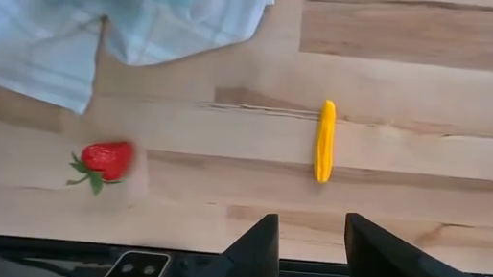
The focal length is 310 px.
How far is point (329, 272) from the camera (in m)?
0.300
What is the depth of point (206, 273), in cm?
6.5
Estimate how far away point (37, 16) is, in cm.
22.1
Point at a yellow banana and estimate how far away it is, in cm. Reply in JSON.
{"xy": [323, 150], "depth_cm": 25.1}
